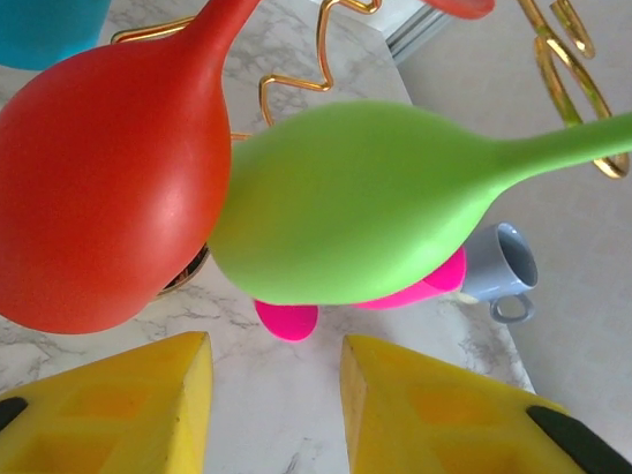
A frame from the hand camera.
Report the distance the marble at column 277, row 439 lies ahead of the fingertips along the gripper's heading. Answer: Approx. 15.9 centimeters
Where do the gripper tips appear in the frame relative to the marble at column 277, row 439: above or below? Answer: Above
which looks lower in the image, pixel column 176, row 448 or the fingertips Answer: Pixel column 176, row 448
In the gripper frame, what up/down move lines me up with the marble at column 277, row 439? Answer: 26.4 centimeters down
